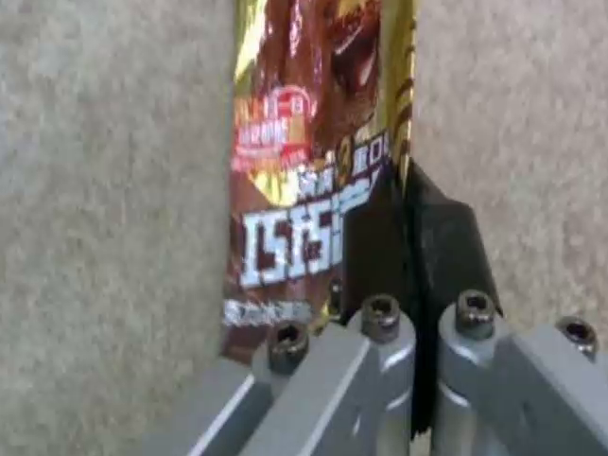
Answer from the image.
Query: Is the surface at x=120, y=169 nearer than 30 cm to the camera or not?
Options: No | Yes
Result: Yes
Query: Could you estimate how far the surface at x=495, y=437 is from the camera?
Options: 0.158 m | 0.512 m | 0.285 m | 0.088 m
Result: 0.088 m
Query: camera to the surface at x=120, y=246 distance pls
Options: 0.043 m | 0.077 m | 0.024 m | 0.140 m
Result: 0.140 m
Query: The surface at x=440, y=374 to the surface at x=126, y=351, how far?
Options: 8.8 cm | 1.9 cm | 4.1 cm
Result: 8.8 cm
